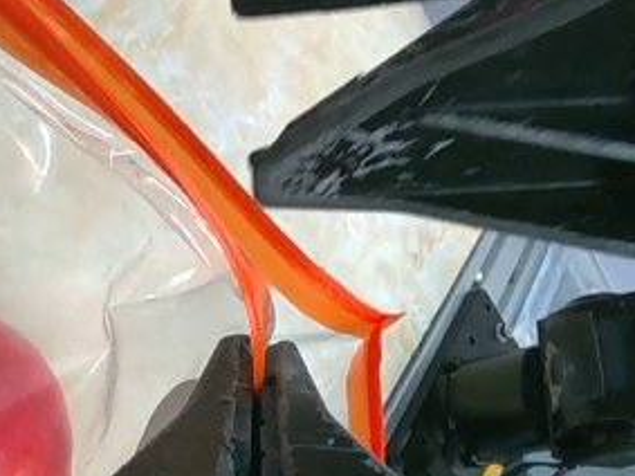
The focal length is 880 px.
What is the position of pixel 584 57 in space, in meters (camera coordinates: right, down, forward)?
(0.044, -0.030, 0.150)

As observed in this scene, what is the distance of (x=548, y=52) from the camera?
14.8 centimetres

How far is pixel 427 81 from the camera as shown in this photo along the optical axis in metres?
0.149

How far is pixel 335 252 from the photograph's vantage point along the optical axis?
0.522 metres

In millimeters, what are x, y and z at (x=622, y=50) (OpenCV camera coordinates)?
(51, -31, 150)

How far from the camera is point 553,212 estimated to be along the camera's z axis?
16.7cm

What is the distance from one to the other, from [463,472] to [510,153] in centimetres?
41.4

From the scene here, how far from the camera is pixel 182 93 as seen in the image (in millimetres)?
455

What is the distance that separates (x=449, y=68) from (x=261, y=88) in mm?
373

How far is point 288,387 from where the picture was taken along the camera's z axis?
120 millimetres

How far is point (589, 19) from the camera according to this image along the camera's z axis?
0.144 metres

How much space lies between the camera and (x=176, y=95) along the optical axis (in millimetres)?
450

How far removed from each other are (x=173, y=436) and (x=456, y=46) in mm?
78

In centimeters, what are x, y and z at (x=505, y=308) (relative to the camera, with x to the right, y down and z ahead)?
(13.9, 5.3, 66.2)

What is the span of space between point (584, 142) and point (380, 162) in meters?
0.036

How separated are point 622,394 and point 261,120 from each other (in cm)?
24.2

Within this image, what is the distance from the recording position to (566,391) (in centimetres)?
47.2
